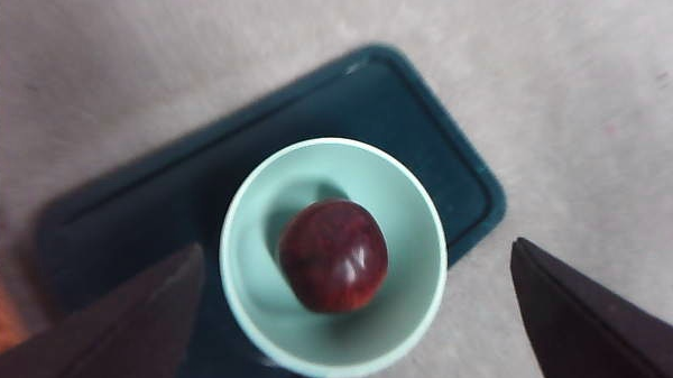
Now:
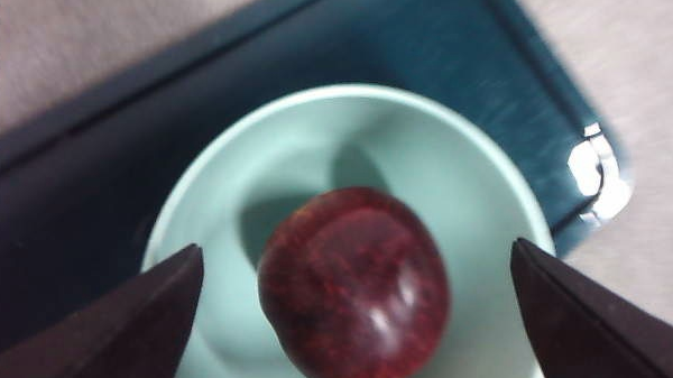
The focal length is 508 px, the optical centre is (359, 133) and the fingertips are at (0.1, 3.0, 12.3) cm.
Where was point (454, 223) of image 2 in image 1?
[392, 223]
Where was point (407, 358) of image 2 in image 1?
[363, 287]
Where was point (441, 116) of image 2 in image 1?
[382, 155]
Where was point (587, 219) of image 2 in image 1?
[479, 231]
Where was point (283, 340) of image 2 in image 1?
[292, 284]
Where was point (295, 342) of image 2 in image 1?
[299, 280]
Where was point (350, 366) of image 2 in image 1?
[332, 289]
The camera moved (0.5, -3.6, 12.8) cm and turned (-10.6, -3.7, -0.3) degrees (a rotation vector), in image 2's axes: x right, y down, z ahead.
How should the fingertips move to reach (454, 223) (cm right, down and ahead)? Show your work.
Same point in image 1: (392, 223)
Lens distortion: small
Corrected for the turn = (392, 223) rotated by (10.6, 3.7, 0.3) degrees = (424, 129)
Disparity in y = 129 − 223 = -94 px
Pixels from centre = 129 − 133 = -4 px
Depth = (focal length × move down − pixels from centre × move ahead) / disparity = (508 × (-3.6) − (-4) × 12.8) / (-94) = (-1828.8 − (-51.2)) / (-94) = -1777.6 / (-94) = 18.9 cm
Right of the camera = (x − centre x) × depth / focal length = (454 − 359) × 18.9 / 508 = 3.5 cm
Down from the camera = (y − centre y) × depth / focal length = (223 − 133) × 18.9 / 508 = 3.3 cm
Offset = (right, down, depth) − fingertips = (3.5, 3.3, 18.9) − (0.1, 3.0, 12.3) = (3.4, 0.3, 6.6) cm
Between the fingers? no
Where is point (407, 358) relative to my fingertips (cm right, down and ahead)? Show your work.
Same point in image 1: (363, 287)
Lens distortion: small
Corrected for the turn = (363, 287) rotated by (10.6, 3.7, 0.3) degrees = (395, 189)
Disparity in y = 189 − 358 = -169 px
Pixels from centre = 189 − 133 = 56 px
Depth = (focal length × move down − pixels from centre × move ahead) / disparity = (508 × (-3.6) − 56 × 12.8) / (-169) = (-1828.8 − 716.8) / (-169) = -2545.6 / (-169) = 15.1 cm
Right of the camera = (x − centre x) × depth / focal length = (407 − 359) × 15.1 / 508 = 1.4 cm
Down from the camera = (y − centre y) × depth / focal length = (358 − 133) × 15.1 / 508 = 6.7 cm
Offset = (right, down, depth) − fingertips = (1.4, 6.7, 15.1) − (0.1, 3.0, 12.3) = (1.3, 3.7, 2.8) cm
Between the fingers? no
